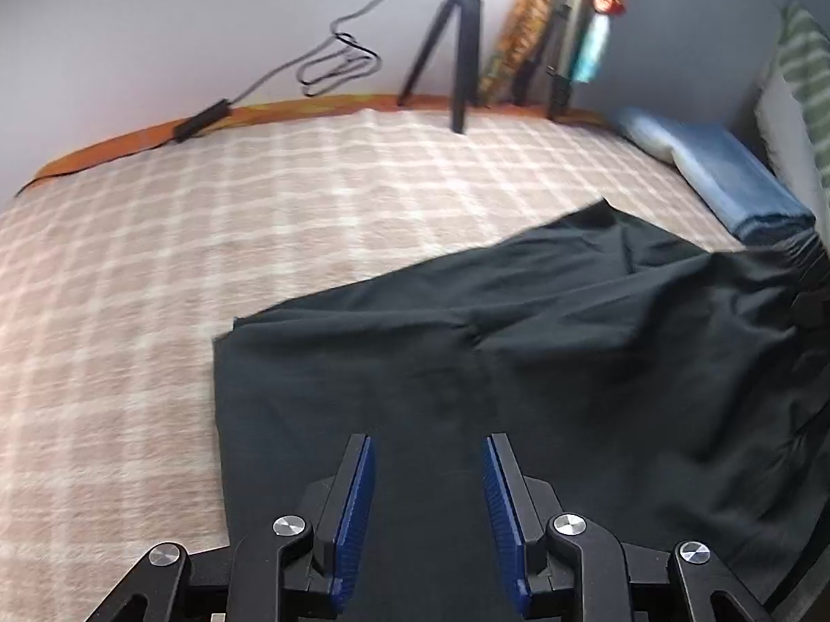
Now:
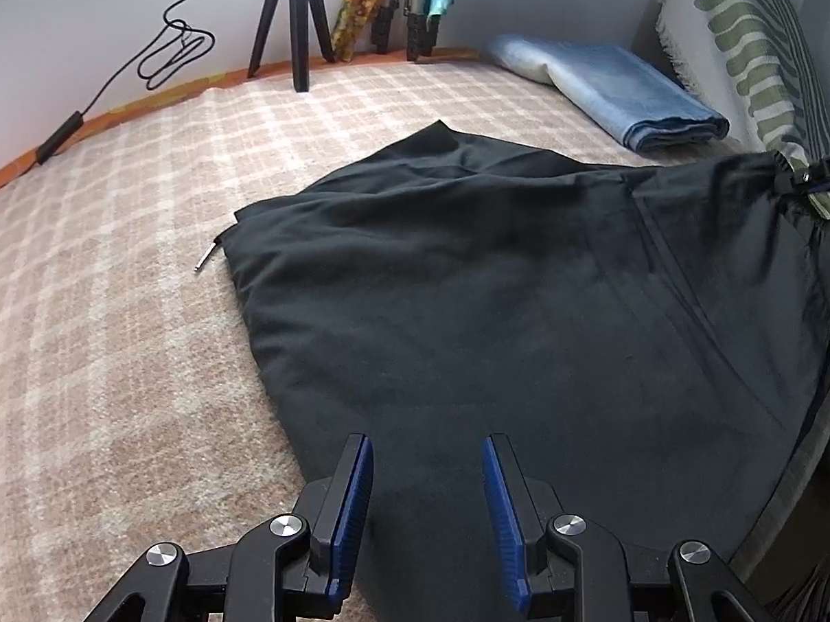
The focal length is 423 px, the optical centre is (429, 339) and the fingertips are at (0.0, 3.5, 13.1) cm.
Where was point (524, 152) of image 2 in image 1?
[668, 239]
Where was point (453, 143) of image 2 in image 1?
[611, 219]
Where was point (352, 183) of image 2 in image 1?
[540, 247]
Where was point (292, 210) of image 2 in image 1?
[493, 265]
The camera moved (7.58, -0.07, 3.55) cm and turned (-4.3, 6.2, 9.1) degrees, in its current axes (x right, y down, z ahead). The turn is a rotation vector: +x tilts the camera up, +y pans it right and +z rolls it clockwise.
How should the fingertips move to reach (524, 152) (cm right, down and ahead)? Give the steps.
Match in image 1: (668, 239)
Lens distortion: too large to triangulate
Estimated depth ≈ 24.9 cm
Right of the camera ≈ 6.2 cm
Down from the camera ≈ -12.0 cm
From the fingertips = (right, down, depth) − fingertips = (6.2, -12.0, 24.9) − (0.0, 3.5, 13.1) = (6.2, -15.5, 11.8) cm
Would closing now pinch that exact spot? no
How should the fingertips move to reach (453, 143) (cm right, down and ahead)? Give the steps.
Match in image 1: (611, 219)
Lens distortion: too large to triangulate
Estimated depth ≈ 26.2 cm
Right of the camera ≈ 1.6 cm
Down from the camera ≈ -13.1 cm
From the fingertips = (right, down, depth) − fingertips = (1.6, -13.1, 26.2) − (0.0, 3.5, 13.1) = (1.6, -16.6, 13.1) cm
Would closing now pinch that exact spot? no
